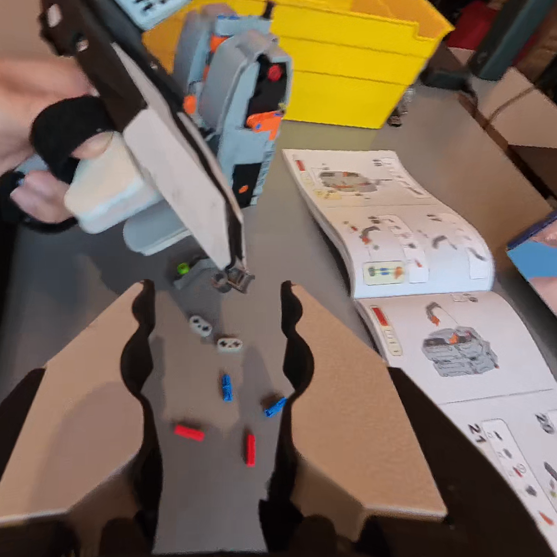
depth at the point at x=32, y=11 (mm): 439
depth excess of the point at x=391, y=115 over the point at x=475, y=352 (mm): 209
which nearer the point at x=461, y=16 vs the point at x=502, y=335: point at x=502, y=335
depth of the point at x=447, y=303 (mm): 303
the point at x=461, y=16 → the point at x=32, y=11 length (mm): 3107
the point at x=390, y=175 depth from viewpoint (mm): 406
